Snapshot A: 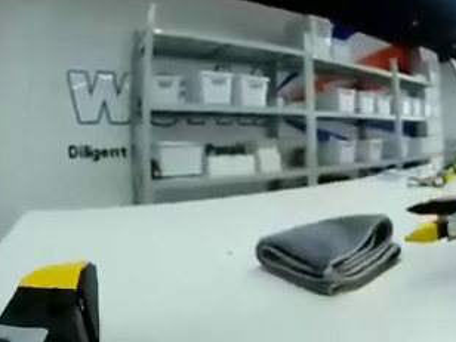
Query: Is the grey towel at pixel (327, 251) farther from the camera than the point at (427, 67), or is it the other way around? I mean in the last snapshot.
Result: point at (427, 67)
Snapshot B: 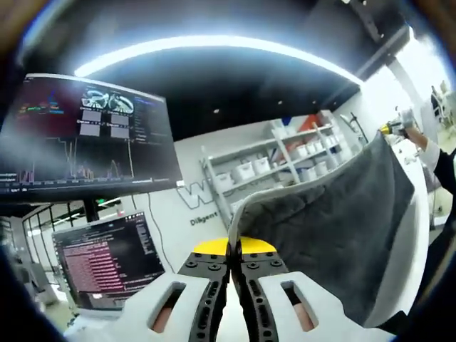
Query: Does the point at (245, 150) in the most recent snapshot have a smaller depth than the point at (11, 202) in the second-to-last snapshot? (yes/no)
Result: No
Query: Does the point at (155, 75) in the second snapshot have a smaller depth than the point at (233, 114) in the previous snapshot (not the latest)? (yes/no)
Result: Yes
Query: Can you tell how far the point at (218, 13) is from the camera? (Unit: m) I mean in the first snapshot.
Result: 3.05
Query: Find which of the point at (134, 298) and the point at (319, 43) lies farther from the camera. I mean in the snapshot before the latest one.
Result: point at (319, 43)
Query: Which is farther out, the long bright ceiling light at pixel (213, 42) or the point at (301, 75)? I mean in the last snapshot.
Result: point at (301, 75)
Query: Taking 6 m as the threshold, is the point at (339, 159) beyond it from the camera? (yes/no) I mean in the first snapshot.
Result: No
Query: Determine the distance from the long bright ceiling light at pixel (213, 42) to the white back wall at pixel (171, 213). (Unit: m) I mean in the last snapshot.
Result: 2.66
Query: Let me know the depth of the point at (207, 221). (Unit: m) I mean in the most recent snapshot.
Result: 2.65
